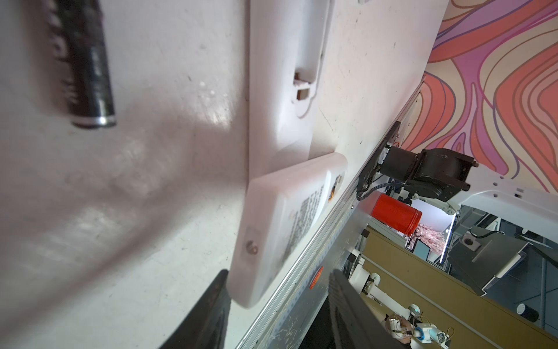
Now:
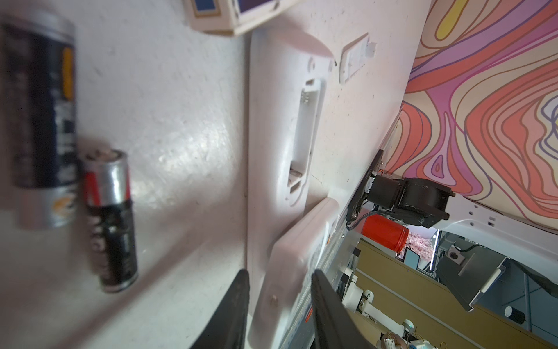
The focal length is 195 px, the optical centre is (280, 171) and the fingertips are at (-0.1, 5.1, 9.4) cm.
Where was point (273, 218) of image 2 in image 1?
[277, 122]
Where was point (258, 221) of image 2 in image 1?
[261, 123]
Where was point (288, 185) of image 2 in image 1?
[295, 85]
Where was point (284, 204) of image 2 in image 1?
[290, 107]
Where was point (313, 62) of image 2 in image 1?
out of view
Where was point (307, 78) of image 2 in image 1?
out of view
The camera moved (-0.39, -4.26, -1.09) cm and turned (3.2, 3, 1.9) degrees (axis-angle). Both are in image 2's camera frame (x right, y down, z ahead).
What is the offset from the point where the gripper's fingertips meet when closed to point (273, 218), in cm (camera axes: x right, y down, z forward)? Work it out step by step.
In image 1: (277, 122)
Lens distortion: small
Corrected for the turn = (277, 122) rotated by (-3.2, -3, -1.9) degrees = (265, 134)
Disparity in y = 134 - 218 = -84 px
Pixels from centre = 134 - 171 = -37 px
Depth = (focal length · move down - pixels from centre · move ahead) / disparity = (195 · (-4.26) - (-37) · (-1.09)) / (-84) = (-830.7 - 40.33) / (-84) = -871.03 / (-84) = 10.4 cm
Right of the camera ≈ -0.4 cm
Down from the camera ≈ 2.3 cm
Offset = (right, down, depth) - fingertips = (-0.4, 2.3, 10.4) - (-0.1, 5.1, 9.4) = (-0.3, -2.8, 1.0) cm
Is that point where the fingertips would close? no
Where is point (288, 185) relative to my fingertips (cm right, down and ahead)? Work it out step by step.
In image 1: (295, 85)
Lens distortion: small
Corrected for the turn = (295, 85) rotated by (-3.2, -3, -1.9) degrees = (282, 98)
Disparity in y = 98 - 185 = -87 px
Pixels from centre = 98 - 171 = -73 px
Depth = (focal length · move down - pixels from centre · move ahead) / disparity = (195 · (-4.26) - (-73) · (-1.09)) / (-87) = (-830.7 - 79.57) / (-87) = -910.27 / (-87) = 10.5 cm
Right of the camera = (x - centre x) · depth / focal length = (288 - 280) · 10.5 / 195 = 0.4 cm
Down from the camera = (y - centre y) · depth / focal length = (185 - 171) · 10.5 / 195 = 0.8 cm
Offset = (right, down, depth) - fingertips = (0.4, 0.8, 10.5) - (-0.1, 5.1, 9.4) = (0.5, -4.3, 1.1) cm
Is that point where the fingertips would close? no
